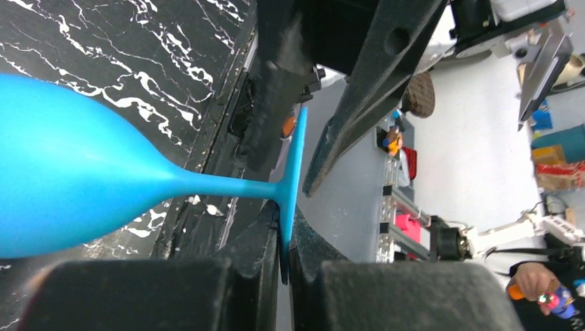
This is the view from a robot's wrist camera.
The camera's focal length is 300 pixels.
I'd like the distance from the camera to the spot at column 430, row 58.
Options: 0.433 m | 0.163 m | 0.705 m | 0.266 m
0.433 m
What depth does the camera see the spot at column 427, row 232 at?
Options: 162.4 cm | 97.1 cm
97.1 cm
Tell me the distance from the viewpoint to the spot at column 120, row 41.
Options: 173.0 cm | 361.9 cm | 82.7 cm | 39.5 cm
39.5 cm
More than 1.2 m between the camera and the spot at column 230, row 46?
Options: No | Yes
No
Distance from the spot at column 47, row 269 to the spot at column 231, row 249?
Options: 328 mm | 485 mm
328 mm
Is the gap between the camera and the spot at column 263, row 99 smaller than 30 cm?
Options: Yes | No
Yes
